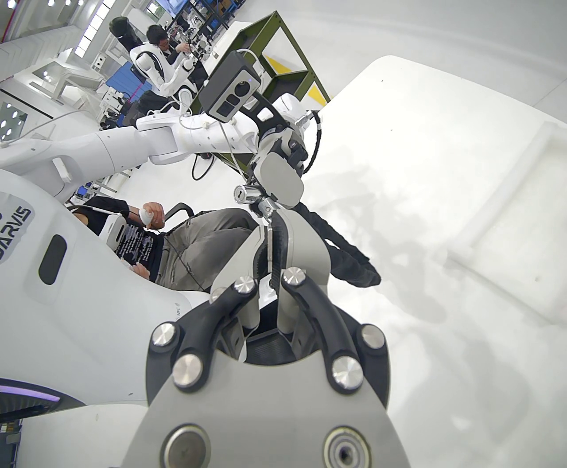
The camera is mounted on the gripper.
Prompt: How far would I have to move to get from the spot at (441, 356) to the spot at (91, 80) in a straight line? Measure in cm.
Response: around 601.7cm

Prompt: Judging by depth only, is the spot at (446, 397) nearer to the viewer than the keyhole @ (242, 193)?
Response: no

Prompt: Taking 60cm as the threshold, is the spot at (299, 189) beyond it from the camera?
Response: no

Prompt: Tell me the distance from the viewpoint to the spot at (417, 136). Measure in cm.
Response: around 44.9cm

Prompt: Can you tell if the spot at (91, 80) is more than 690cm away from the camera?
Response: no

